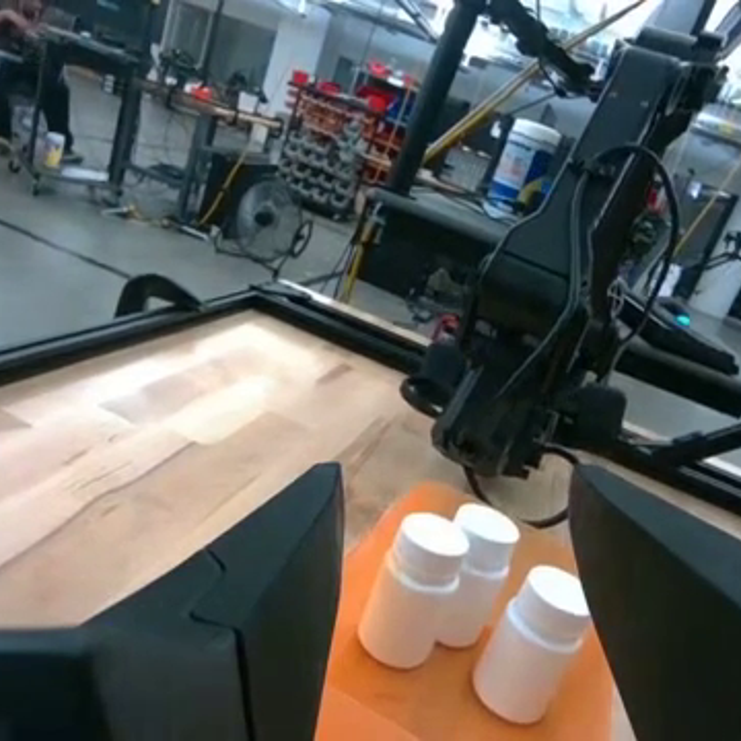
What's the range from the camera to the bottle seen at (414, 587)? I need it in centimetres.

32cm

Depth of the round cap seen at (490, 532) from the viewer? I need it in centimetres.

35cm

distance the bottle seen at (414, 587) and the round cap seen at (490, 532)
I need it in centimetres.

6cm

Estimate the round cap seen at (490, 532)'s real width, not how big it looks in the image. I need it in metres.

0.03m

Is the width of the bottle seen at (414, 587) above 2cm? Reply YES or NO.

YES

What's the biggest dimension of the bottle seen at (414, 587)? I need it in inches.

3in

